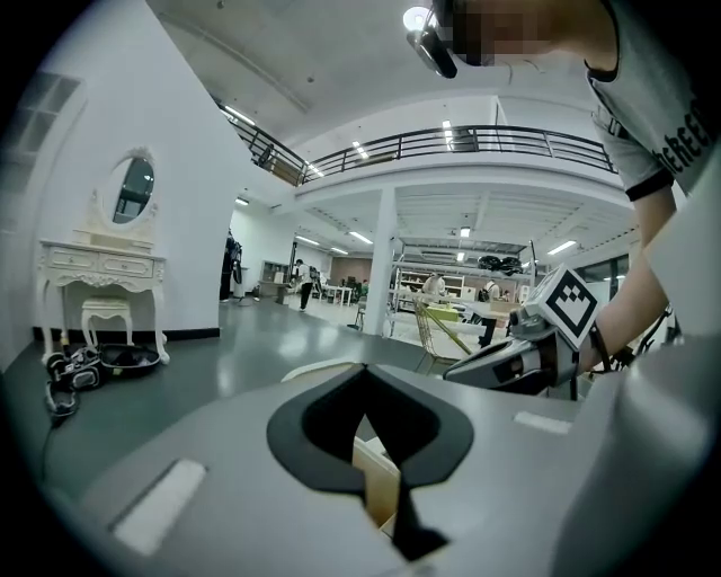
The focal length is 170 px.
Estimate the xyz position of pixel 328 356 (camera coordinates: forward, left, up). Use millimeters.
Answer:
(1606, 346, -730)

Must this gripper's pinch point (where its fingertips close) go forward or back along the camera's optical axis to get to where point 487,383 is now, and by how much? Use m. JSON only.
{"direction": "forward", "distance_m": 0.033}

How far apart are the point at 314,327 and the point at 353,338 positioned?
652 mm

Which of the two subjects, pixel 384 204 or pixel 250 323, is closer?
pixel 250 323

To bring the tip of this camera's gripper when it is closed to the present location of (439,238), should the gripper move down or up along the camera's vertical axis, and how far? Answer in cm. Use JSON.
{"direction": "up", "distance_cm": 69.1}

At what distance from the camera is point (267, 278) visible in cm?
432.0

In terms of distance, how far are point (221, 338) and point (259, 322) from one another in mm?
763

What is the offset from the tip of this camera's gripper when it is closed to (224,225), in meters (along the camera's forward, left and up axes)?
(1.248, 1.369, 0.624)

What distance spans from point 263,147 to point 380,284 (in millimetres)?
3956

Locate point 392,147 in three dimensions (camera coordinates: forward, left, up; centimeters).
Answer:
(286.8, -59.5, 276.4)

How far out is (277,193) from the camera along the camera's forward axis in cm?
319.4

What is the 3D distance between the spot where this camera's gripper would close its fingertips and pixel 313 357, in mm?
1629

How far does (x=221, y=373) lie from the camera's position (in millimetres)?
909

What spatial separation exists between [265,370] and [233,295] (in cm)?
319.3

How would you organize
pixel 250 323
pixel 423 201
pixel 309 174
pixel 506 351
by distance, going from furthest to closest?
pixel 309 174, pixel 423 201, pixel 250 323, pixel 506 351

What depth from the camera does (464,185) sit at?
200.0cm

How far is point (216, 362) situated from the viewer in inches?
39.83

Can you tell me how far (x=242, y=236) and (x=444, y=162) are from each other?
442.7 centimetres

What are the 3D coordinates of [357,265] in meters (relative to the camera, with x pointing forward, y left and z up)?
(5.800, 0.184, 0.634)

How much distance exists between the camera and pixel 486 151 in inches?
76.29

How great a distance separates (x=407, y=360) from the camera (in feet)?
5.83

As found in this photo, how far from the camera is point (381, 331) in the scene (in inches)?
100.36

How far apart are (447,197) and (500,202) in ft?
3.34

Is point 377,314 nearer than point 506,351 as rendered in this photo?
No

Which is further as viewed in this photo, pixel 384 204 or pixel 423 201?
pixel 423 201

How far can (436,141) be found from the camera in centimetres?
234.3

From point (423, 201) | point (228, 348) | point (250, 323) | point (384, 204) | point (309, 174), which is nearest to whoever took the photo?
point (228, 348)
